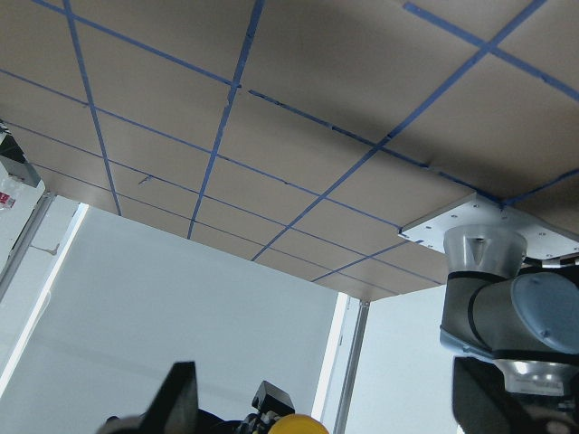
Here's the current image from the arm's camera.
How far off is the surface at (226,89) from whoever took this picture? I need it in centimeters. I'd estimate 62.6 cm.
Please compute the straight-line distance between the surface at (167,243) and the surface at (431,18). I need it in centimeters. About 206.0 cm, straight-line.
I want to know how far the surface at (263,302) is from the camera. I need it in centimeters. It's 232.5 cm away.
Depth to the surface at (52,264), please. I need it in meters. 2.095 m, roughly.
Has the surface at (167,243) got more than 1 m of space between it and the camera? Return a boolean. True
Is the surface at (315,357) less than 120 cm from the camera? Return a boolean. False
